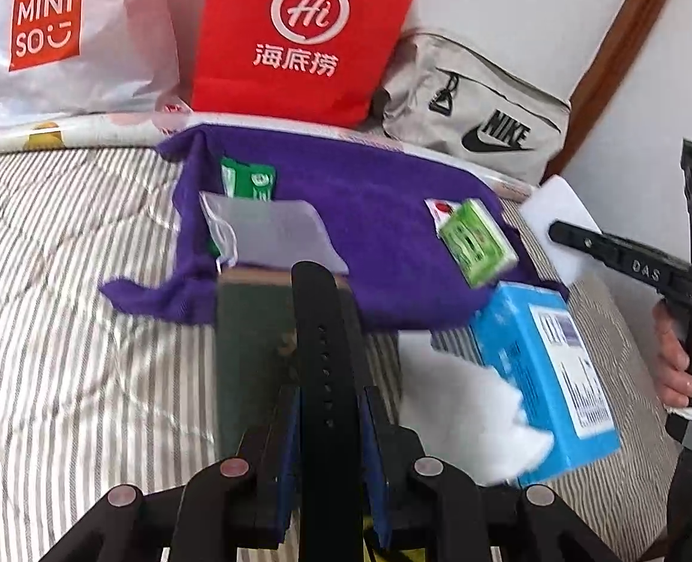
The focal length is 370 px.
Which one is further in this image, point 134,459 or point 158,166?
point 158,166

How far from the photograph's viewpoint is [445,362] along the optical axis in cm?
23.2

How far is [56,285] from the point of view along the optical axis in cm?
20.7

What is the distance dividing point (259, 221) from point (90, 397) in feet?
0.575

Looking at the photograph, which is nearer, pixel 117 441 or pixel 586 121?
pixel 117 441

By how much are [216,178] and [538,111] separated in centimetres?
49.6

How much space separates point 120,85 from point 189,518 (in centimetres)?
39.0

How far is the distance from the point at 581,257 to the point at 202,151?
0.331 m

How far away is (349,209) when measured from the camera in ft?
1.176

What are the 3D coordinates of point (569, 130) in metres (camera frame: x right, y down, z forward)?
(0.492, -0.337, 0.654)

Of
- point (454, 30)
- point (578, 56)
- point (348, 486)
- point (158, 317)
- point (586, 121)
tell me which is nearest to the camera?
point (348, 486)

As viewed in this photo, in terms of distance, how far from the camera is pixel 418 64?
425 millimetres

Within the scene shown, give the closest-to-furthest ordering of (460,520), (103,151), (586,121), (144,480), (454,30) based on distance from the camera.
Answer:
1. (460,520)
2. (144,480)
3. (103,151)
4. (454,30)
5. (586,121)

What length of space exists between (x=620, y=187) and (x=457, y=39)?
0.460 metres

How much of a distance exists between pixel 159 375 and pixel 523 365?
252mm

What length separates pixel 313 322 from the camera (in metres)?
0.137

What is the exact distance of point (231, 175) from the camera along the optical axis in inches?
12.67

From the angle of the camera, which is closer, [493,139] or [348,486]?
[348,486]

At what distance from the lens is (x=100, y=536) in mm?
48

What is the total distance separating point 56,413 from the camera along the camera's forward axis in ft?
0.516

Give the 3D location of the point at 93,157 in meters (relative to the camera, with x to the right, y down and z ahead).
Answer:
(-0.257, -0.132, 0.299)

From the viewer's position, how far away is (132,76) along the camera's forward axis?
0.947 feet

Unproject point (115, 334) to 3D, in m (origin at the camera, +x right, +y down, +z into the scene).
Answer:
(-0.150, 0.033, 0.205)
